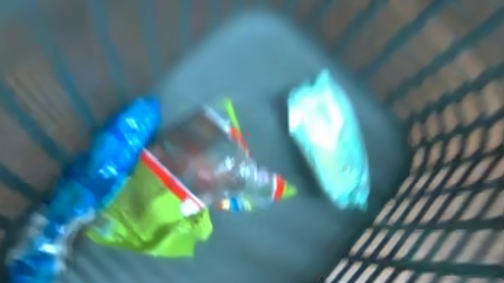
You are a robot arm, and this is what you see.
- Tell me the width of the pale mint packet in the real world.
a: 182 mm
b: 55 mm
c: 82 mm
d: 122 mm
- b
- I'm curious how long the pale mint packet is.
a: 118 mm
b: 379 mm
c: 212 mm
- a
